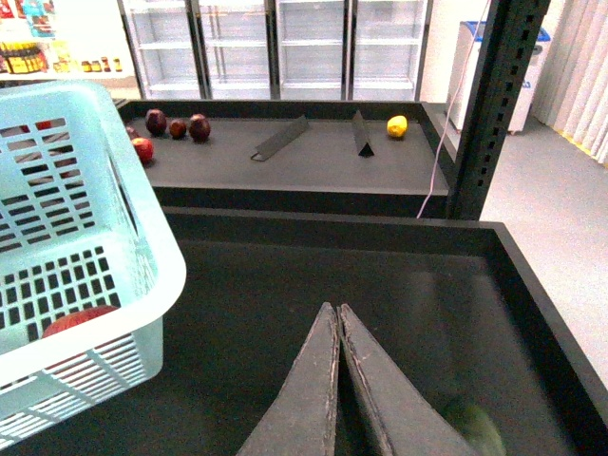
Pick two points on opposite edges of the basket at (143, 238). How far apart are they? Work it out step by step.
Physical span ~ 30.6 cm
Opposite edges: (93, 83), (93, 406)
Span in pixels = 406 - 83 = 323 px
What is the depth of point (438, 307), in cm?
64.7
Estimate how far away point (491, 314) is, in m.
0.632
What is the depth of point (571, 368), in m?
0.463
